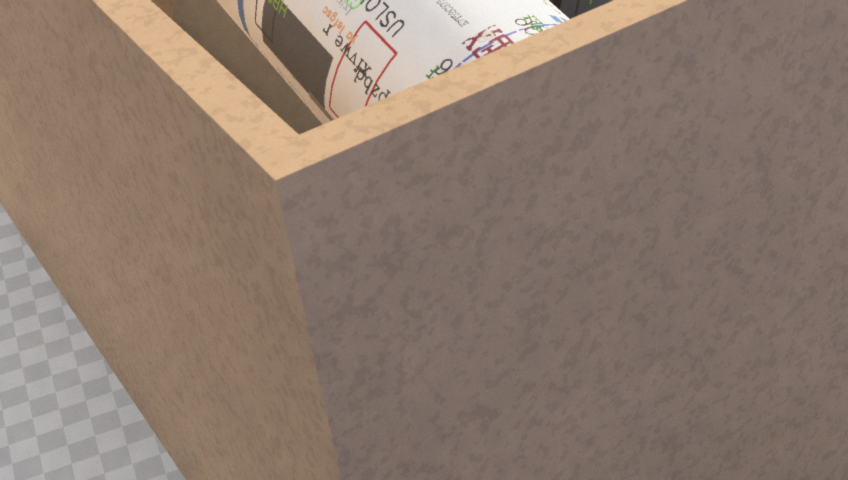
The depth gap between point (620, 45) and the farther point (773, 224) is 0.04 m.
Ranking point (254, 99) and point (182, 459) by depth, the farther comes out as point (182, 459).
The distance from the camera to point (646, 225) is 0.23 m.
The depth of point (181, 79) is 0.20 m.
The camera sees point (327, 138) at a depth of 0.19 m.
